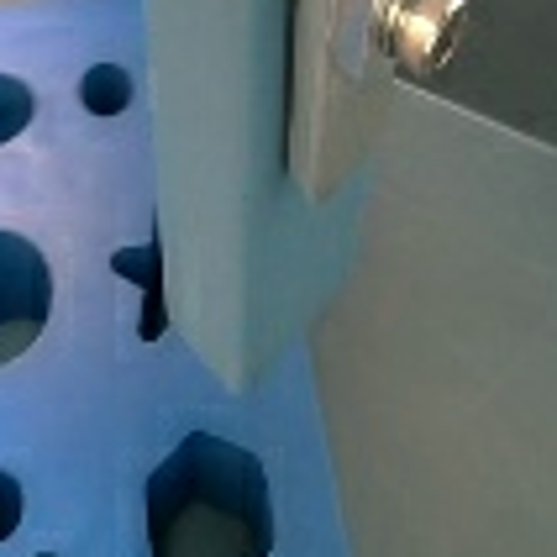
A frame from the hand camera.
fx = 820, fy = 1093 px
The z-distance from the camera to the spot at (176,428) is 274 mm.
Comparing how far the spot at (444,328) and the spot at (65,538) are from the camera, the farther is the spot at (444,328).
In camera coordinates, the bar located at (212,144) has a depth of 142 mm.
